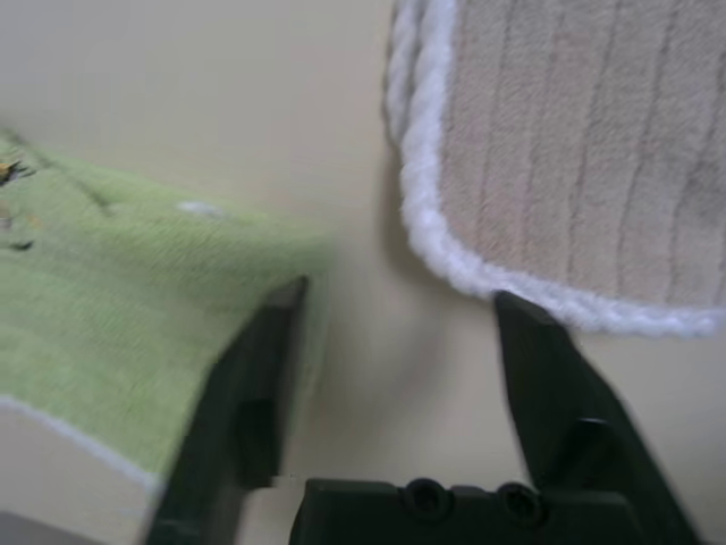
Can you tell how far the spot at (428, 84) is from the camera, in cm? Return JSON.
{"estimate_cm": 14.6}
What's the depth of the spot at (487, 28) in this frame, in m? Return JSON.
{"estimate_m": 0.141}
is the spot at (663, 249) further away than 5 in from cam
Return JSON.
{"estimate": true}
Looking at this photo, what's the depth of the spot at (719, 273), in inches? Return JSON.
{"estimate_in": 6.2}
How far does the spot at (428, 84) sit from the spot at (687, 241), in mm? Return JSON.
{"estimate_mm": 106}
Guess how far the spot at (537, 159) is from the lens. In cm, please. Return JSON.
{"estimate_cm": 15.3}
